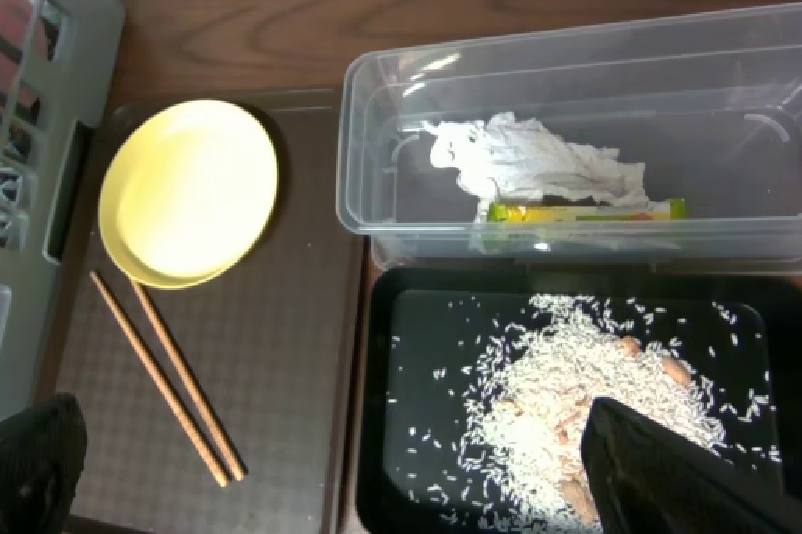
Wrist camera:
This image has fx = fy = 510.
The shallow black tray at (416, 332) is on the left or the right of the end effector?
right
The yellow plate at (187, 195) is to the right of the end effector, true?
nope
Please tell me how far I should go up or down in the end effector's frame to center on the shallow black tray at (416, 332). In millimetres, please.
146 millimetres down
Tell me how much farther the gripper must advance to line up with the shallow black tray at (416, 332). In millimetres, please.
260 millimetres
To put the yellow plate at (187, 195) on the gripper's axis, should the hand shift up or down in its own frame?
down
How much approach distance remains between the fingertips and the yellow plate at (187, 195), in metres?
0.391 metres
